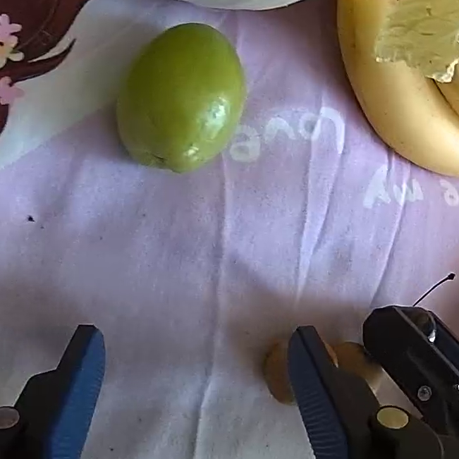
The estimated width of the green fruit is 1.5 inches.
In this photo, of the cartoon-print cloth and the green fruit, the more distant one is the cartoon-print cloth.
